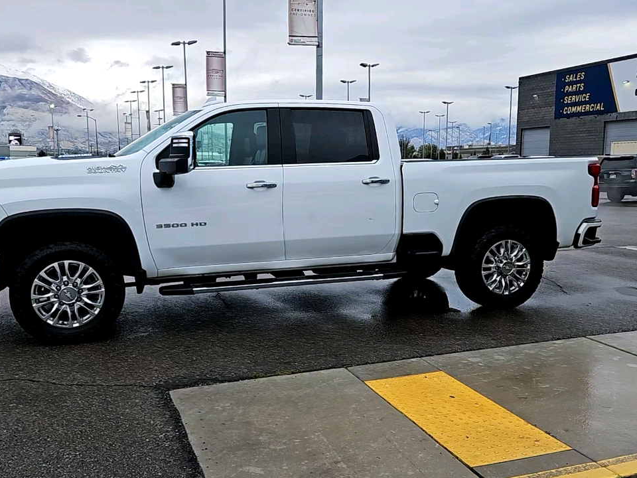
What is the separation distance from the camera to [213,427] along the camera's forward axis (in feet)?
12.5

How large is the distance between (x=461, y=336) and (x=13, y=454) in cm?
368

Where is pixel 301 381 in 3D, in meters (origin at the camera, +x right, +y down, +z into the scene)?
(-0.12, 0.99, 4.59)

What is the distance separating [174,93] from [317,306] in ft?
91.9

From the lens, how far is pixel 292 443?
143 inches

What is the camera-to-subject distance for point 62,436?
3678 millimetres

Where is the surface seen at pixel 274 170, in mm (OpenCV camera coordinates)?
(-388, -603, 5758)

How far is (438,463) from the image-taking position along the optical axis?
3440mm

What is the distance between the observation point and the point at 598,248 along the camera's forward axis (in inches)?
433

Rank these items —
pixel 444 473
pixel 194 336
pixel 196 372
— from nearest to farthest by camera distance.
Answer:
1. pixel 444 473
2. pixel 196 372
3. pixel 194 336

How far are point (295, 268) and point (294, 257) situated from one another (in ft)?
0.35

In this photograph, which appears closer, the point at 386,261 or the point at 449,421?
the point at 449,421

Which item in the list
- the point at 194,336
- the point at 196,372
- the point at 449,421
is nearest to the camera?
the point at 449,421

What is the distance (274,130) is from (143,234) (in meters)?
1.49

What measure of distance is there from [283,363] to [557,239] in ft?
10.9

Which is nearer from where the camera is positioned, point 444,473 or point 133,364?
point 444,473

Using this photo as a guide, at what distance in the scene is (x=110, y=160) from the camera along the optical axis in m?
5.35

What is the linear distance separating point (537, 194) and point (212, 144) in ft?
10.5

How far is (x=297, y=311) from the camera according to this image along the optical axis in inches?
262

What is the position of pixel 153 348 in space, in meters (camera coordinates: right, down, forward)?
(-1.35, 0.89, 5.33)

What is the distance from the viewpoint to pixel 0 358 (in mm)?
4997

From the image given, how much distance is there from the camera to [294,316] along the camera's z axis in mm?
6426

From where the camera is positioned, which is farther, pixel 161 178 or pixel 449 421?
pixel 161 178
